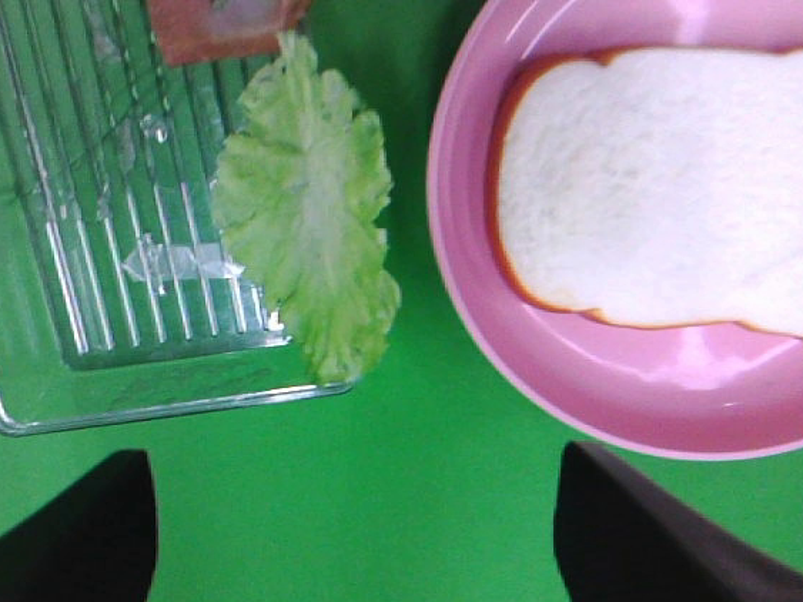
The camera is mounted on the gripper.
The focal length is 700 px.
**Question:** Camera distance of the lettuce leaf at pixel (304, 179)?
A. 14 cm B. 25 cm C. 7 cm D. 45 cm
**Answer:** B

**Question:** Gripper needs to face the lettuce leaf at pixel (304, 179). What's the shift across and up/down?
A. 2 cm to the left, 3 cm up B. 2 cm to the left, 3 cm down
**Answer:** A

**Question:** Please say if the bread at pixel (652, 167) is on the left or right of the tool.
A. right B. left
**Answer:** A

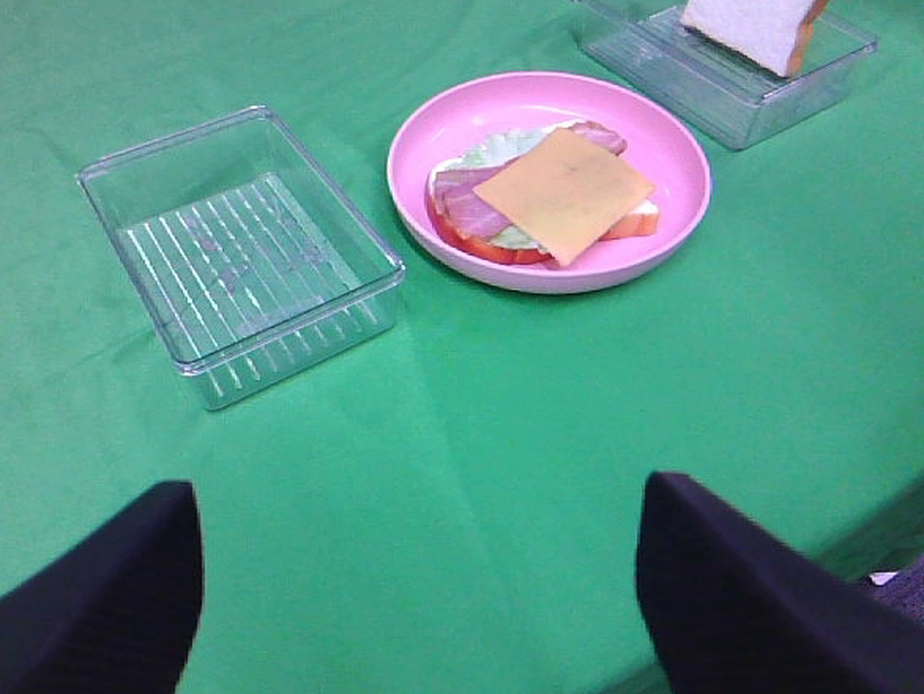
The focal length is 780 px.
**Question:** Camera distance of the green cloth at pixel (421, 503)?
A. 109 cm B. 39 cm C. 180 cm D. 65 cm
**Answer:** B

